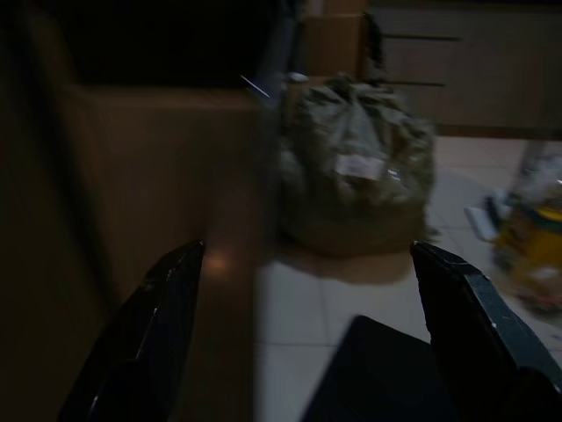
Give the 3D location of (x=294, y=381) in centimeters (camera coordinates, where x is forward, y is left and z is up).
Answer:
(89.3, -2.9, -43.3)

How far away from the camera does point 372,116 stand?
44.23 inches

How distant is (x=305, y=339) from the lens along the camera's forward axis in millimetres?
985

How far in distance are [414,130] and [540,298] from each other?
663 mm

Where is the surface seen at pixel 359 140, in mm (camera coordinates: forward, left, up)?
(1084, -234, 215)

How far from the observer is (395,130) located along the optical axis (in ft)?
3.565

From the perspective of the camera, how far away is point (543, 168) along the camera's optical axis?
1110 mm

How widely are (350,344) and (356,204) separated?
40.2 centimetres

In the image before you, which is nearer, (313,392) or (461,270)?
(461,270)

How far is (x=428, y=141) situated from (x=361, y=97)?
263 millimetres

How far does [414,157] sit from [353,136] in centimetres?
20.3

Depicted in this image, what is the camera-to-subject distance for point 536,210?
1096mm

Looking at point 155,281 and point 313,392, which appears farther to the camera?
point 313,392

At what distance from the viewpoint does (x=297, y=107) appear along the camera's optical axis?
44.34 inches

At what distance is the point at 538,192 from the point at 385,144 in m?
0.495

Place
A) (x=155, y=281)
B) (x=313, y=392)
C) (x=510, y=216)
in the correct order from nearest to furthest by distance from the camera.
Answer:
(x=155, y=281)
(x=313, y=392)
(x=510, y=216)

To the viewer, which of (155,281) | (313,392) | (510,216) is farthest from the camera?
(510,216)

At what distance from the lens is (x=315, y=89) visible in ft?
3.781

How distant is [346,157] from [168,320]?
1.024 meters

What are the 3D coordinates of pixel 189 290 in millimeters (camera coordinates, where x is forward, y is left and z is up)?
(95, 25, -22)

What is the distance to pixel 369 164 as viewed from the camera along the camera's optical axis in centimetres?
105.3

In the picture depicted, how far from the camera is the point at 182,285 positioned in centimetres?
8.9
